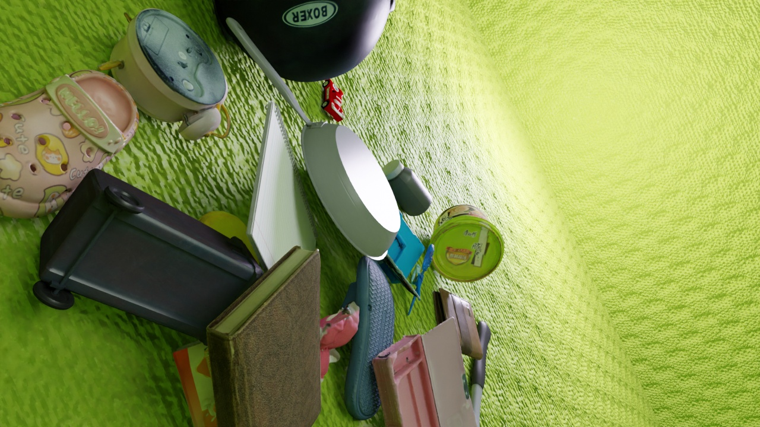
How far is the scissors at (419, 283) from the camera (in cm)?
92.2
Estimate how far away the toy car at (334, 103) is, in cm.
95.5
